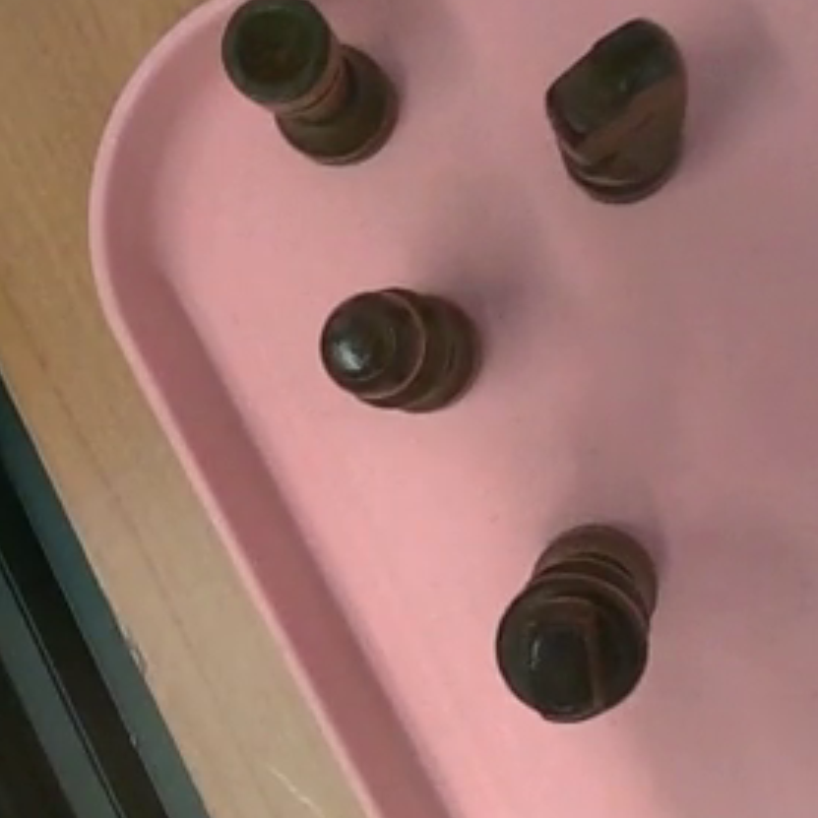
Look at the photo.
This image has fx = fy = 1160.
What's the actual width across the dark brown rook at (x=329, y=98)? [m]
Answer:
About 0.012 m
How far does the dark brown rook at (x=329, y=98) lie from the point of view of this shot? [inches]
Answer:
About 5.8 in
